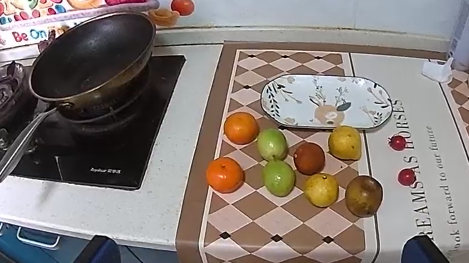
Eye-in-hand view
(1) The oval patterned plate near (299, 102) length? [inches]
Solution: Maybe 11.0 inches.
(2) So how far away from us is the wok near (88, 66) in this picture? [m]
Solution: 0.748 meters from the camera.
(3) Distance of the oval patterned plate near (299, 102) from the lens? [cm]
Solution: 72.4 centimeters or so.
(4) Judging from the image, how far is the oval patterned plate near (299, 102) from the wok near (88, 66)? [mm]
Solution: Best guess: 511 millimeters.
